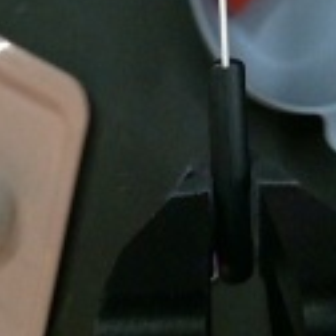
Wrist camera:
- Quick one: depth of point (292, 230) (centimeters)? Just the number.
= 9.0
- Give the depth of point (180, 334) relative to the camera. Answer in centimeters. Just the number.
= 7.3
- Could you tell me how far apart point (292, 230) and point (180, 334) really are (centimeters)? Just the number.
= 3.3
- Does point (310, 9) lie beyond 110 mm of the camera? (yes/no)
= Yes.
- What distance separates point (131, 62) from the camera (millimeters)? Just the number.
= 237
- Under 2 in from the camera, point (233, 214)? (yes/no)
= No.
